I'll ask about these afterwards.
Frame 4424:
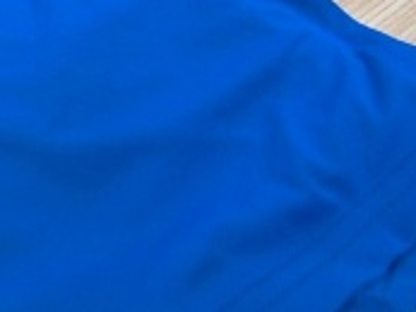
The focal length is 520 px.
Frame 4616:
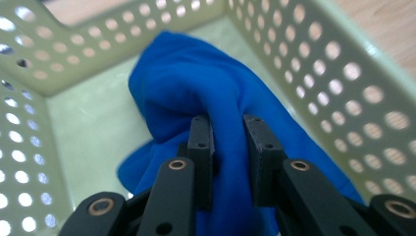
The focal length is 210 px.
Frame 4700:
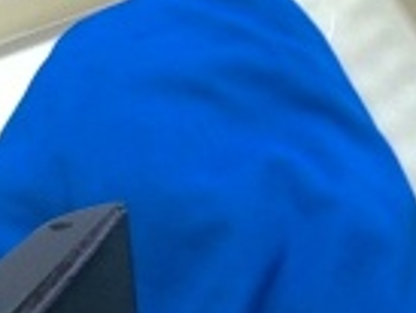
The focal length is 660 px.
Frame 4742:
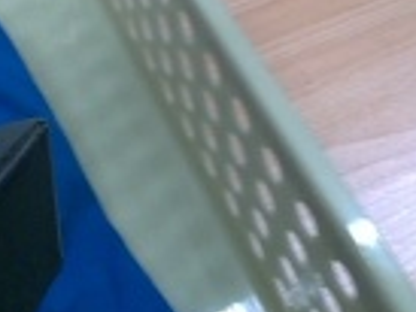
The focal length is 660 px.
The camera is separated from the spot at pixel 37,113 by 0.214 m.
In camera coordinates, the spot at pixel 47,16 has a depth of 0.258 m.
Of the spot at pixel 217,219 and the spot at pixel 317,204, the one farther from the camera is the spot at pixel 217,219.
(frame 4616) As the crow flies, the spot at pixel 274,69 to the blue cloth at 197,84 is 0.091 m.
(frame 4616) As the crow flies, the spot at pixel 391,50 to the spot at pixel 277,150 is 0.192 m.
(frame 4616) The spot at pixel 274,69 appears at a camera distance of 0.175 m.
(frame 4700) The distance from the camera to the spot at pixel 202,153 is 0.171 m.
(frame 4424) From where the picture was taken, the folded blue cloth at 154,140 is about 0.171 m away.
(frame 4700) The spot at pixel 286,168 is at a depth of 0.166 m.
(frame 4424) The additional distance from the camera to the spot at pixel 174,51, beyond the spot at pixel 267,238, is 0.036 m.
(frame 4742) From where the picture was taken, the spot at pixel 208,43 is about 0.160 m away.
